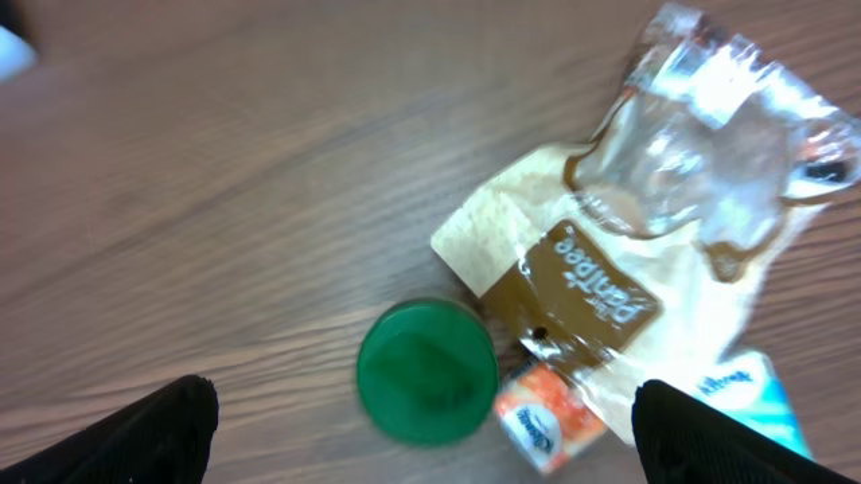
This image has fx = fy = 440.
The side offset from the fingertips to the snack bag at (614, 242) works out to ten centimetres right.
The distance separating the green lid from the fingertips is ten centimetres.
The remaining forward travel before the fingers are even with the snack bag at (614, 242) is fourteen centimetres.
